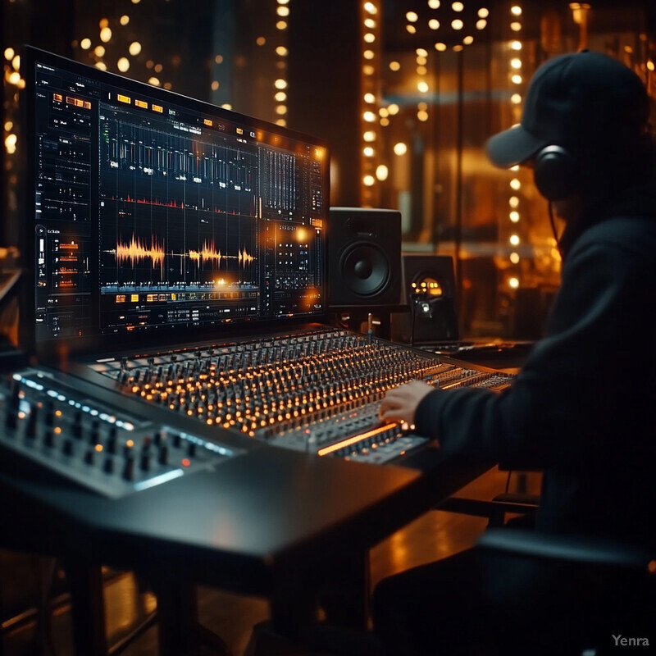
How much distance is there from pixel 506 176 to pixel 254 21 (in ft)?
9.30

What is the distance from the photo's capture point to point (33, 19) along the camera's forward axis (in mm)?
2910

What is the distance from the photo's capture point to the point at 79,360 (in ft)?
3.73

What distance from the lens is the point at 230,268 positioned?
5.11ft

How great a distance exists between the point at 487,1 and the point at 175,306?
4711 millimetres

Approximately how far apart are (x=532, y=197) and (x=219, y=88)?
2971 millimetres

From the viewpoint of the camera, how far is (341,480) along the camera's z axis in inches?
30.9

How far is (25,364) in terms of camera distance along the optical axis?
1.02 meters

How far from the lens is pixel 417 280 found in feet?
8.13

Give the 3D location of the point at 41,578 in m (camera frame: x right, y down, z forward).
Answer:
(-0.71, 0.62, 1.76)

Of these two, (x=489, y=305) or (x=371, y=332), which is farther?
(x=489, y=305)

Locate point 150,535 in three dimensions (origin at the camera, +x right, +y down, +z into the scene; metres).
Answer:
(-0.15, 0.18, 0.62)

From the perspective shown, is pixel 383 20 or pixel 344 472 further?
pixel 383 20

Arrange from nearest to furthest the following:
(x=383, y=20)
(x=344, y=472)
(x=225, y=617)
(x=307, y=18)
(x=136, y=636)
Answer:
(x=344, y=472) → (x=136, y=636) → (x=225, y=617) → (x=307, y=18) → (x=383, y=20)

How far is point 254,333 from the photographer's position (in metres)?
1.66

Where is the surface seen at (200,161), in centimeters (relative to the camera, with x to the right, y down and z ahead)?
(-26, -34, 145)

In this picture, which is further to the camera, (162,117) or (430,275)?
(430,275)

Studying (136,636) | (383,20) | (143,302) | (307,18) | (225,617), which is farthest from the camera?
(383,20)

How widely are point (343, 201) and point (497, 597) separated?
2.41m

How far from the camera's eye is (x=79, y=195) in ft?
3.85

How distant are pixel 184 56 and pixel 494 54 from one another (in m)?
2.82

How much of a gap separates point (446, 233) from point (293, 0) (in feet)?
9.46

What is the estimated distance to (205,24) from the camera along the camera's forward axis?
371 centimetres
